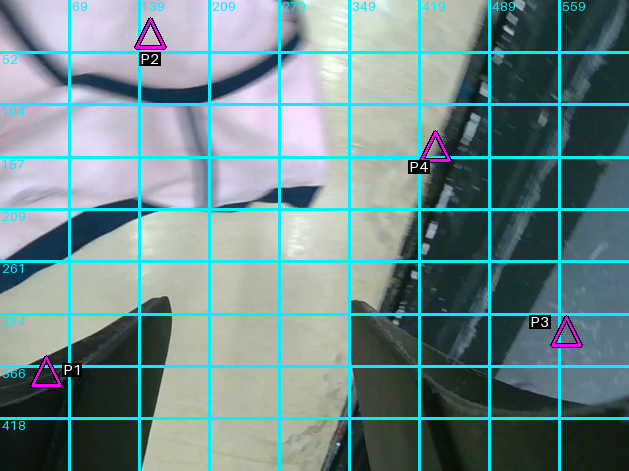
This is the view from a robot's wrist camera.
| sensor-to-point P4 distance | 11 inches |
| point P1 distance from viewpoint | 3 inches |
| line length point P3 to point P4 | 8 inches |
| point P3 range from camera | 14 inches |
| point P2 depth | 8 inches |
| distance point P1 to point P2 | 7 inches |
